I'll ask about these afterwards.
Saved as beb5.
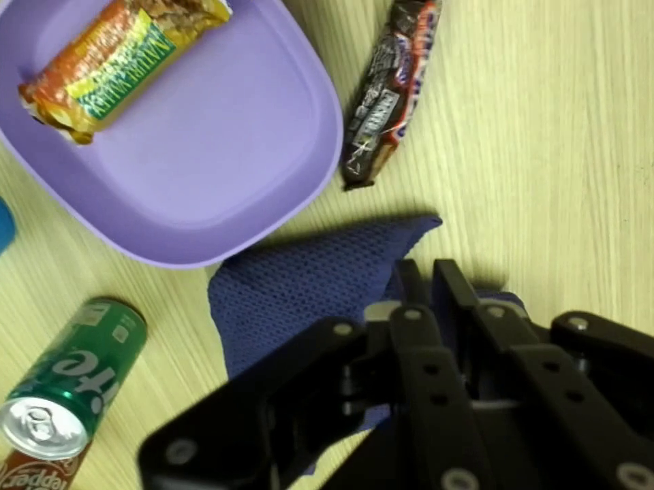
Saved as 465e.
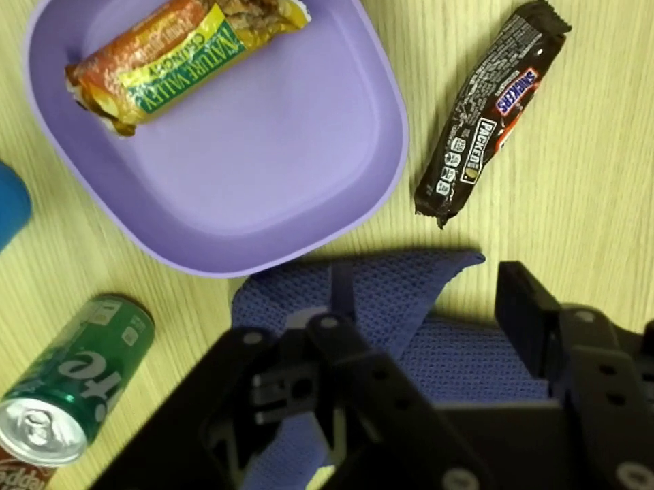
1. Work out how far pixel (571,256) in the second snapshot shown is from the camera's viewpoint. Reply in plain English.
The camera is separated from pixel (571,256) in the second snapshot shown by 324 mm.
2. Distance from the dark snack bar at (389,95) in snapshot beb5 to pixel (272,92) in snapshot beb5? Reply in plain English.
The direct distance between pixel (272,92) in snapshot beb5 and the dark snack bar at (389,95) in snapshot beb5 works out to 72 mm.
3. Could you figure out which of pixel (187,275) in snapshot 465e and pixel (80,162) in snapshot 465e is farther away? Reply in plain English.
Seen from the camera, of pixel (187,275) in snapshot 465e and pixel (80,162) in snapshot 465e the further one is pixel (187,275) in snapshot 465e.
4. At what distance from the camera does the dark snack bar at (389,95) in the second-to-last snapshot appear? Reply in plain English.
The dark snack bar at (389,95) in the second-to-last snapshot is at a depth of 289 mm.
